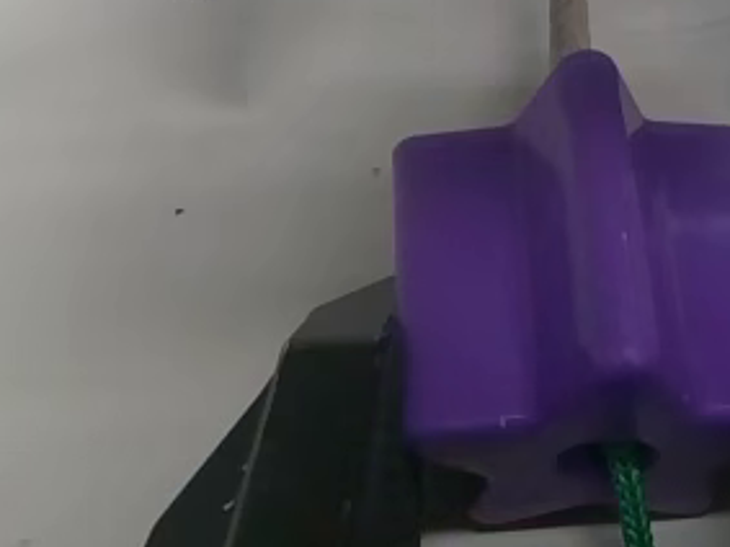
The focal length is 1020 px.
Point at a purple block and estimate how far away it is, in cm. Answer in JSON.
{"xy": [594, 292], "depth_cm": 7.2}
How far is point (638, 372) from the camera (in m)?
0.07
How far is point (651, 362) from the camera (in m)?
0.07
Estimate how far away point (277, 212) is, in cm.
11.5
